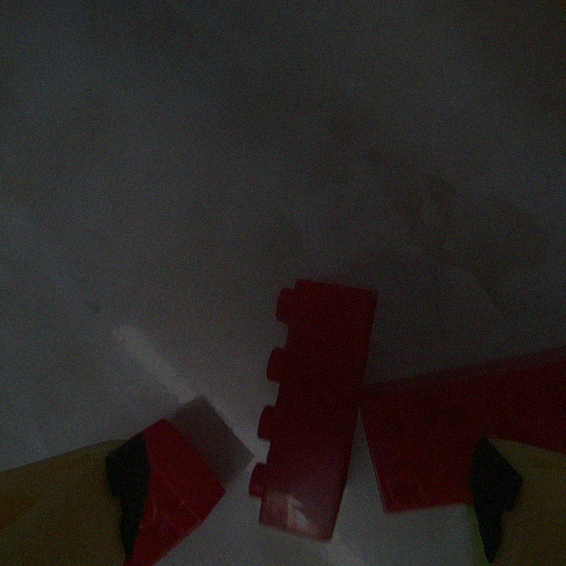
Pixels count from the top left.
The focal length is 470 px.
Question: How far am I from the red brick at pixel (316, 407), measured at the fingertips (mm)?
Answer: That's about 22 mm.

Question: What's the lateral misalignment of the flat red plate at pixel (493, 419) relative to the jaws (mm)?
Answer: 48 mm to the right or so.

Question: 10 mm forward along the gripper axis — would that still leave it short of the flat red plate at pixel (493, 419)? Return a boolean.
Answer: True

